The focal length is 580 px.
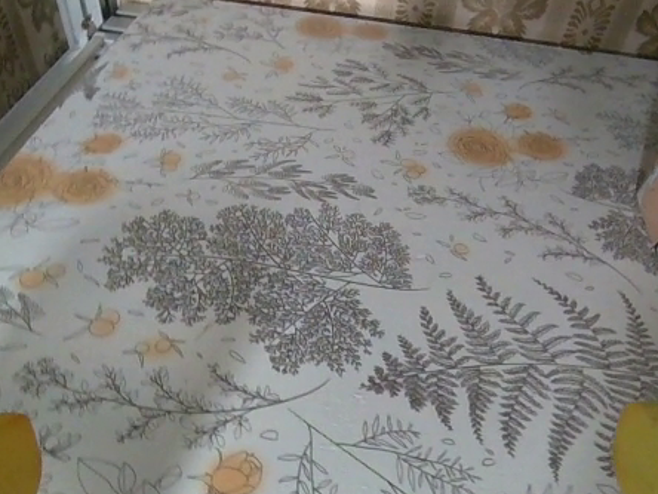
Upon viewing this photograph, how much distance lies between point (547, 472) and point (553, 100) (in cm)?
28.0

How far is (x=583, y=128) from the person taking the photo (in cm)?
39.6

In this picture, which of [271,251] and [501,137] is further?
[501,137]

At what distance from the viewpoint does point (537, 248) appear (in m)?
0.315

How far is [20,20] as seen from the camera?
442mm

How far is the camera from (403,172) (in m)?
0.349

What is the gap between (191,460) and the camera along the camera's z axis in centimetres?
22.4

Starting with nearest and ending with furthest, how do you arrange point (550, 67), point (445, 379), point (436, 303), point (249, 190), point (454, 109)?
point (445, 379)
point (436, 303)
point (249, 190)
point (454, 109)
point (550, 67)

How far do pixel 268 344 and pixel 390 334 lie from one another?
0.056 meters

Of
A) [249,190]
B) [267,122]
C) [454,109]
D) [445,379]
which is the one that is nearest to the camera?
[445,379]

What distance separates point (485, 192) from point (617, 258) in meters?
0.079

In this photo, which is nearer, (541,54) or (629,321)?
(629,321)

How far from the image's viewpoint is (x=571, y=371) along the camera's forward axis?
26.4cm

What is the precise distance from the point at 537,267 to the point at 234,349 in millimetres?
162

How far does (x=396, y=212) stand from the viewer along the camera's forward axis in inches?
12.80

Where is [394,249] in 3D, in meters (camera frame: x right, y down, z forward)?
(0.035, 0.001, 0.306)

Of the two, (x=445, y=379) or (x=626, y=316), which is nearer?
(x=445, y=379)

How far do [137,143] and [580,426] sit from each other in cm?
28.4

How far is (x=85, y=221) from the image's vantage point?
11.94 inches

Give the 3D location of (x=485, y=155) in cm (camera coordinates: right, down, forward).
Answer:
(9.9, -5.9, 36.8)

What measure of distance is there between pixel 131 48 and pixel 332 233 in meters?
0.240

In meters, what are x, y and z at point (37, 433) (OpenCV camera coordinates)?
(-0.115, 0.074, 0.225)

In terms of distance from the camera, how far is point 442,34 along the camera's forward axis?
47.5 centimetres
